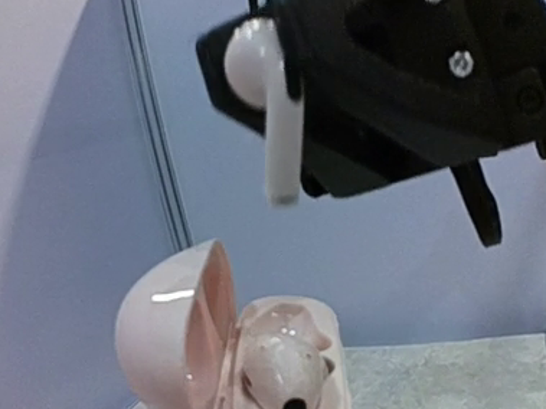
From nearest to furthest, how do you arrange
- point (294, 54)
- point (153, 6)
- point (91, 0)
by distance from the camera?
point (294, 54) → point (91, 0) → point (153, 6)

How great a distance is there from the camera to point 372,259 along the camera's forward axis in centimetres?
90.6

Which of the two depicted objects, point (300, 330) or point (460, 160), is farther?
point (460, 160)

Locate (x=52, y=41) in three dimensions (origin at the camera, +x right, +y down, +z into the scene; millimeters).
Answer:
(-403, -294, 799)

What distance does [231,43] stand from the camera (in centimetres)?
8.2

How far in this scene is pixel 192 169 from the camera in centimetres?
102.8

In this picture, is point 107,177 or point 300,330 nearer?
point 300,330

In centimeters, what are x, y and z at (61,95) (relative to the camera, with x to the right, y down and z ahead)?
(-38.0, -19.2, 81.0)

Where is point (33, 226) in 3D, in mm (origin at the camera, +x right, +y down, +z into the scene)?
(-388, 39, 733)

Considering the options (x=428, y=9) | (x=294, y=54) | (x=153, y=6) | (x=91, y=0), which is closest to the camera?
(x=294, y=54)

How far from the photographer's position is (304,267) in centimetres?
97.2

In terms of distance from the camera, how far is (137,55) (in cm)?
99.9

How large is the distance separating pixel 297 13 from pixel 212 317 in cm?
5.3

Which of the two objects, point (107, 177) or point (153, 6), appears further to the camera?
point (153, 6)

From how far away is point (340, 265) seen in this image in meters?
0.936

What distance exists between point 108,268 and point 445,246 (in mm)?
615

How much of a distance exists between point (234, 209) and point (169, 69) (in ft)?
1.066

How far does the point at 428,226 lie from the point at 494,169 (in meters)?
0.157

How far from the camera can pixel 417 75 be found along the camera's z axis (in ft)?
0.403

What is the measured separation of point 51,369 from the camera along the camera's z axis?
0.716 metres

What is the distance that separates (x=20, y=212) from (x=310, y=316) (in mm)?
747

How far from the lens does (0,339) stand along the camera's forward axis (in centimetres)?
64.2
